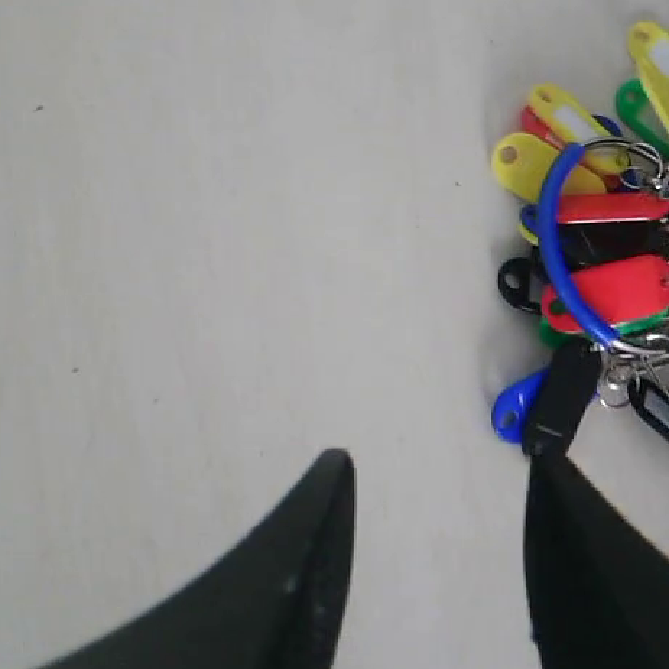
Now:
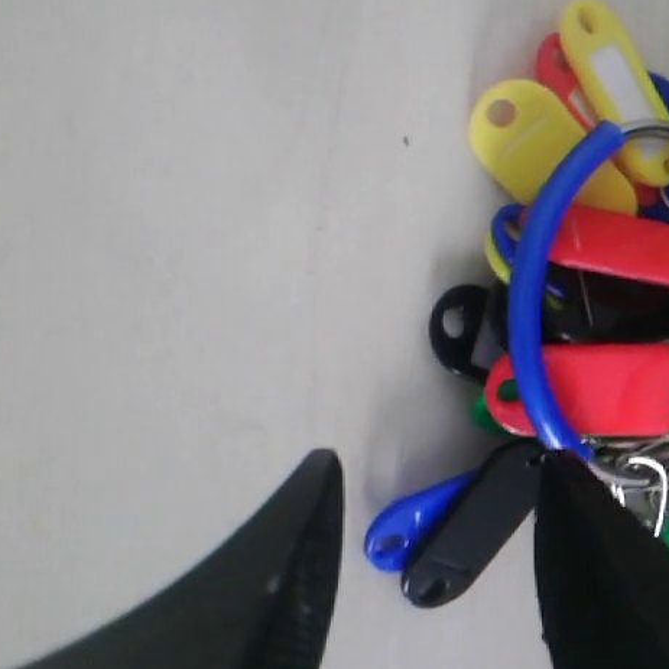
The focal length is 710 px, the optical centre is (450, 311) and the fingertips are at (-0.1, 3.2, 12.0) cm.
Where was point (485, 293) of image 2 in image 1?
[527, 260]
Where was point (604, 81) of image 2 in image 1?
[564, 124]
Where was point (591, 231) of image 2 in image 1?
[580, 205]
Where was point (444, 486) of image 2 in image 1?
[532, 377]
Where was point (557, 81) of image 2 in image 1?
[536, 130]
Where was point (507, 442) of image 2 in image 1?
[563, 344]
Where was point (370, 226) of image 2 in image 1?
[448, 232]
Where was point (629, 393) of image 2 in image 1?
[630, 291]
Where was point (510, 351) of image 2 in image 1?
[550, 281]
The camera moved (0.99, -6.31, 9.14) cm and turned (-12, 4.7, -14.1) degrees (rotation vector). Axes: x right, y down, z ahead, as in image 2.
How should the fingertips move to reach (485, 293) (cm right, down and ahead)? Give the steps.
Match in image 1: (527, 260)
Lens distortion: small
With the camera's turn undone = (527, 260) rotated by (12, -4.7, 14.1) degrees = (500, 122)
Disparity in y = 122 − 293 = -171 px
Pixels from centre = 122 − 311 = -189 px
Depth = (focal length × move down − pixels from centre × move ahead) ÷ disparity = (710 × (-6.31) − (-189) × 9.14) ÷ (-171) = (-4480.1 − (-1727.46)) ÷ (-171) = -2752.64 ÷ (-171) = 16.1 cm
Right of the camera = (x − centre x) × depth ÷ focal length = (485 − 450) × 16.1 ÷ 710 = 0.8 cm
Down from the camera = (y − centre y) × depth ÷ focal length = (293 − 311) × 16.1 ÷ 710 = -0.4 cm
From the fingertips = (right, down, depth) − fingertips = (0.8, -0.4, 16.1) − (-0.1, 3.2, 12.0) = (0.9, -3.6, 4.1) cm
Between the fingers? no
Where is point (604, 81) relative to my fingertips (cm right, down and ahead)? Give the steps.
Match in image 1: (564, 124)
Lens distortion: small
With the camera's turn undone = (564, 124) rotated by (12, -4.7, 14.1) degrees = (575, -12)
Disparity in y = -12 − 81 = -93 px
Pixels from centre = -12 − 311 = -323 px
Depth = (focal length × move down − pixels from centre × move ahead) ÷ disparity = (710 × (-6.31) − (-323) × 9.14) ÷ (-93) = (-4480.1 − (-2952.22)) ÷ (-93) = -1527.88 ÷ (-93) = 16.4 cm
Right of the camera = (x − centre x) × depth ÷ focal length = (604 − 450) × 16.4 ÷ 710 = 3.6 cm
Down from the camera = (y − centre y) × depth ÷ focal length = (81 − 311) × 16.4 ÷ 710 = -5.3 cm
From the fingertips = (right, down, depth) − fingertips = (3.6, -5.3, 16.4) − (-0.1, 3.2, 12.0) = (3.7, -8.5, 4.4) cm
Between the fingers? no
